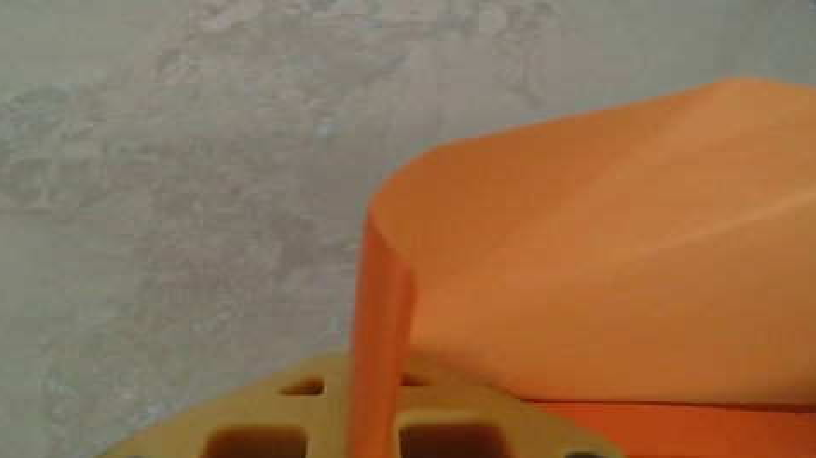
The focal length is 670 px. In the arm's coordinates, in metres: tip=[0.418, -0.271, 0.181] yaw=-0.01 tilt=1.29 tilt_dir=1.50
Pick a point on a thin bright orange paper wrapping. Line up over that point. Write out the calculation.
Thin bright orange paper wrapping: at (689, 248)
Spot straight below the gripper: (353, 378)
Error right in the image ≈ 0.035 m
Error up in the image ≈ 0.004 m
Image right, in the arm's axes = (cos(yaw), sin(yaw)) = (cos(-0.01), sin(-0.01)) = (1.000, -0.010)
Image up, in the arm's axes = (-sin(yaw), cos(yaw)) = (0.010, 1.000)
Move = error right · image right + error up · image up = 0.035 · (1.000, -0.010) + 0.004 · (0.010, 1.000) = (0.035, 0.004) m
New position = tip + move = (0.418, -0.271) + (0.035, 0.004) = (0.453, -0.267) m
Length of the move = √(0.035² + 0.004²) = 0.035 m
Lined up before moving (within 0.02 m)? 0.035 ≥ 0.02, so no
